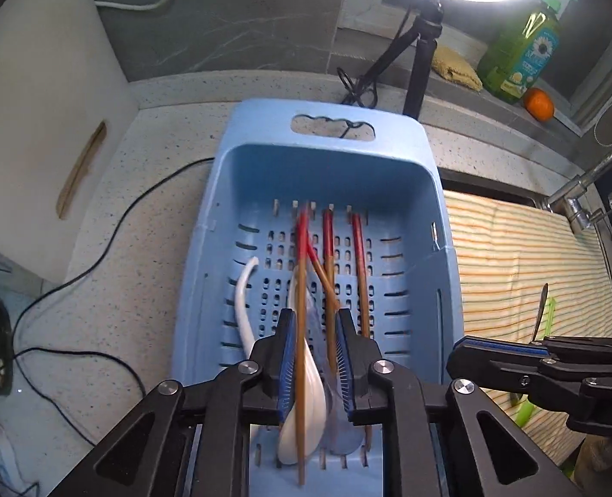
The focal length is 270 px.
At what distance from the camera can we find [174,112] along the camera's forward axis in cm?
31.0

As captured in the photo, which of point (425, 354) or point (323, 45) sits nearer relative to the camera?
point (425, 354)

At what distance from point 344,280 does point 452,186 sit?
0.215 metres

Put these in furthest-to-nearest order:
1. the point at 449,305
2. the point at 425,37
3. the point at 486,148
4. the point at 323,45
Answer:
the point at 486,148
the point at 323,45
the point at 425,37
the point at 449,305

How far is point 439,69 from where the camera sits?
286 mm

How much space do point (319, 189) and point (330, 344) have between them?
0.138m

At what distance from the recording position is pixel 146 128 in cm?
29.6

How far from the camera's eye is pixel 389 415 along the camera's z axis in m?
0.060

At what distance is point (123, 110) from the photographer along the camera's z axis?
27.2cm

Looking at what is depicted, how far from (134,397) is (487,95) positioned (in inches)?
24.43

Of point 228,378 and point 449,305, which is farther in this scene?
point 449,305

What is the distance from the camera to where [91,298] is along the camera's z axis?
0.668 feet

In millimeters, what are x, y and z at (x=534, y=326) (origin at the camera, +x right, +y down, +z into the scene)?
(266, 92, 213)

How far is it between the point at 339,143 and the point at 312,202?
7.2 cm

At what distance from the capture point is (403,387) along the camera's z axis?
6.6cm

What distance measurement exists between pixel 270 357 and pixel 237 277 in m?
0.142

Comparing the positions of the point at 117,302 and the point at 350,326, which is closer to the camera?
the point at 350,326

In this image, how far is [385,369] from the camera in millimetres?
75

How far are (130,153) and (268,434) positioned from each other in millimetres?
356

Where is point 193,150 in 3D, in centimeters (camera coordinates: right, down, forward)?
(-13.7, -11.9, 28.6)

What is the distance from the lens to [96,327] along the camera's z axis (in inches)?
7.63

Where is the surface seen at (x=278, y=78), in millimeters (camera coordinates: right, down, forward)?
(-38, -226, 300)

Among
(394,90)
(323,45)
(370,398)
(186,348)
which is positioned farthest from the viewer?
(394,90)
